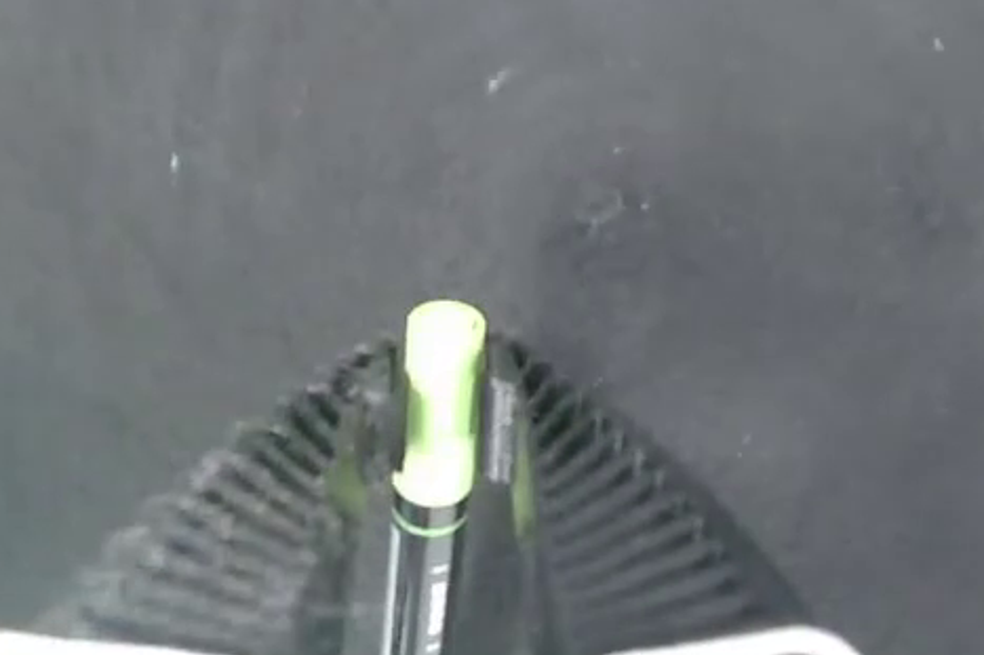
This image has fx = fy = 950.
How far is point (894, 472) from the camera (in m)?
0.162
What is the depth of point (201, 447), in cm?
15.9
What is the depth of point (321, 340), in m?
0.155
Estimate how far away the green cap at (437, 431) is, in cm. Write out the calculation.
Physical span ≈ 2.9 cm
Edges: (431, 507), (448, 301)
Apparent span = sqrt((448 - 431)^2 + (507 - 301)^2) = 207 px
Depth = focal length * physical span / apparent span = 950 * 2.9 / 207 = 13.3 cm
